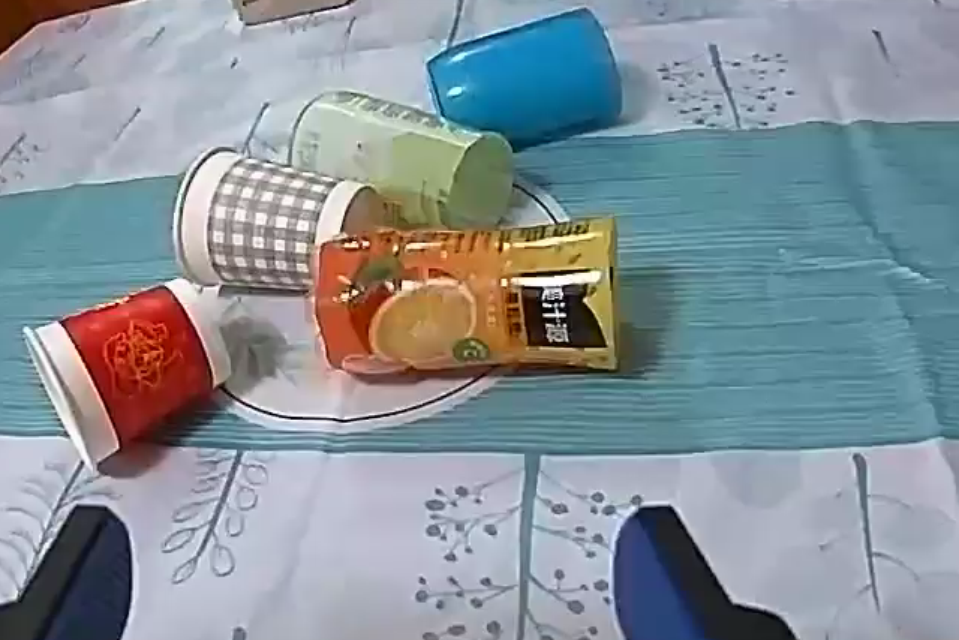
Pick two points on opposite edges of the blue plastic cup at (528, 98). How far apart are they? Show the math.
Real size ≈ 6.9 cm
Edges: (510, 28), (541, 144)
Apparent size = √((541 − 510)² + (144 − 28)²) = 120 px
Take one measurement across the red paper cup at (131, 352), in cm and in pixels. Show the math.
Real size ≈ 6.1 cm
Edges: (114, 301), (159, 435)
Apparent size = √((159 − 114)² + (435 − 301)²) = 141 px
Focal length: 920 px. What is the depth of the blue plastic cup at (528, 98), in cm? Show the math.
Depth = focal length × real size ÷ apparent size = 920 × 6.9 ÷ 120 = 52.9 cm
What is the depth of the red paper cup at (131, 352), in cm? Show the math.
Depth = focal length × real size ÷ apparent size = 920 × 6.1 ÷ 141 = 39.8 cm
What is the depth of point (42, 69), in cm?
85.6
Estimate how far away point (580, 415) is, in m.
0.363
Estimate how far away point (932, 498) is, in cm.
28.4
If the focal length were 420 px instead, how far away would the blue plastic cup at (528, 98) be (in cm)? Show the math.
Depth = focal length × real size ÷ apparent size = 420 × 6.9 ÷ 120 = 24.1 cm
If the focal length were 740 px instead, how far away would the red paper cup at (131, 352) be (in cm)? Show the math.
Depth = focal length × real size ÷ apparent size = 740 × 6.1 ÷ 141 = 32.0 cm
